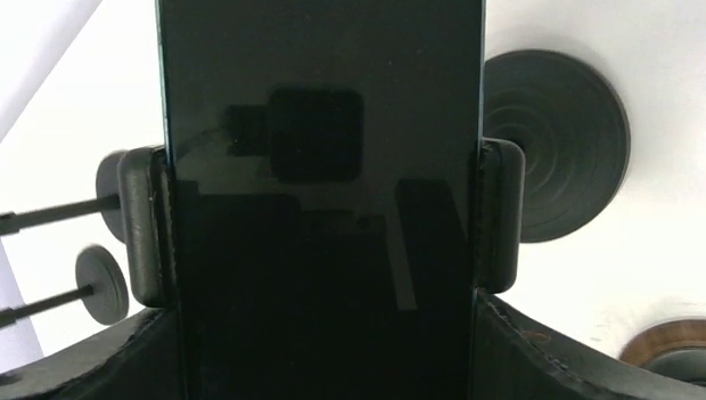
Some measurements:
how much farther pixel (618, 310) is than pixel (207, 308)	186 mm
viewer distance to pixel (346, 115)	106 mm
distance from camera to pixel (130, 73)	532 mm
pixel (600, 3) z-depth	274 mm
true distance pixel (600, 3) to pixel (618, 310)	175 mm
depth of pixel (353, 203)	108 mm
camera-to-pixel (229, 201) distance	105 mm
